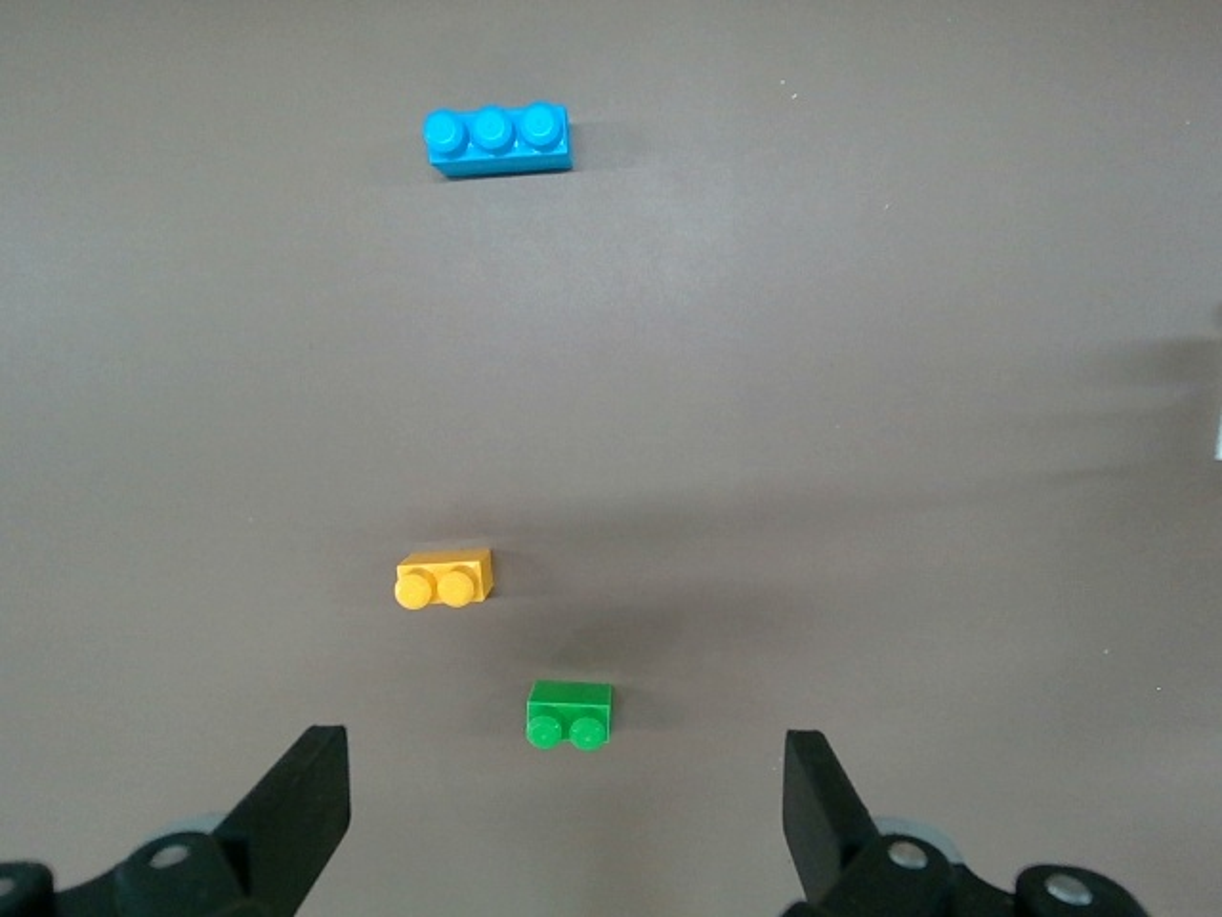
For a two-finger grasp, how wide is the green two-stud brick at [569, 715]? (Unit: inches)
I'd estimate 2.5 inches.
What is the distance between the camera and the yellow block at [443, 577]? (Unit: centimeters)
It's roughly 52.7 centimeters from the lens.
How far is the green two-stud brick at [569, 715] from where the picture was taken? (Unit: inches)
Looks like 21.7 inches.
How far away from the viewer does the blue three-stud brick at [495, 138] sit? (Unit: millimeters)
It's roughly 483 millimeters from the lens.
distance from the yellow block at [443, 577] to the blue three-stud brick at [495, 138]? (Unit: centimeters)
30.0 centimeters
